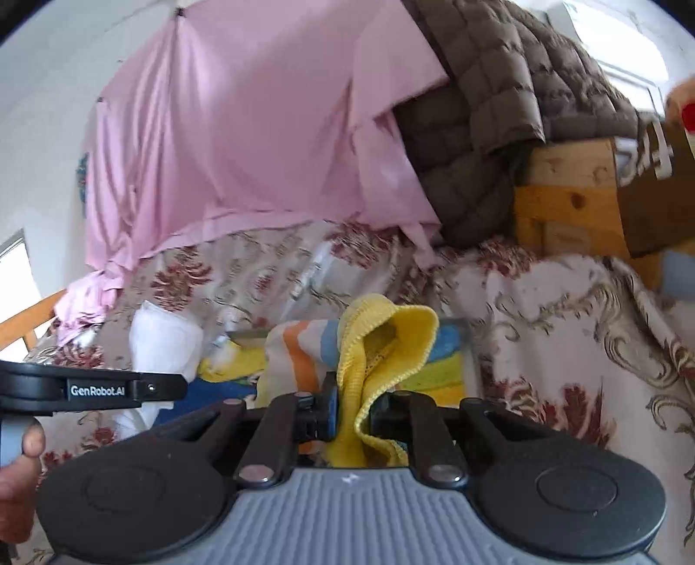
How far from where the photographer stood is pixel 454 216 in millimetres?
582

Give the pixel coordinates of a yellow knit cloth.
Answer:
[382, 343]

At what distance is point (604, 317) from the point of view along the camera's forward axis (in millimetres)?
210

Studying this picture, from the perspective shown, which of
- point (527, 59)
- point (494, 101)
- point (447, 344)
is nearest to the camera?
point (447, 344)

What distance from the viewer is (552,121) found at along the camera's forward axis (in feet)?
1.389

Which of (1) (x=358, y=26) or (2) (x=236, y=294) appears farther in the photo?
(1) (x=358, y=26)

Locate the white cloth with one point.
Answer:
(163, 343)

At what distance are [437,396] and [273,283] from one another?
0.335 m

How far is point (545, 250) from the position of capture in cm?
48.9

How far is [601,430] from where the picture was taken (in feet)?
0.500

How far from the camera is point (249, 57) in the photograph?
2.559 feet

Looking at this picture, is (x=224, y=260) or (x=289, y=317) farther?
(x=224, y=260)

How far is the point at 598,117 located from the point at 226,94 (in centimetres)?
98.8

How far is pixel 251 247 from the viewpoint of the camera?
2.010 feet

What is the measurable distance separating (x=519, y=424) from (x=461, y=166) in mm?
576

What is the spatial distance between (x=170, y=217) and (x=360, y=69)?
0.683m

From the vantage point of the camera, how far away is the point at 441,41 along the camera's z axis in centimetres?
46.6

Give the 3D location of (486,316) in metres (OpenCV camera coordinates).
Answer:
(0.155, 0.016, 0.351)

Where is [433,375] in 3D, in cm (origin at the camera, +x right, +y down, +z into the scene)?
(8.9, 7.9, 33.9)
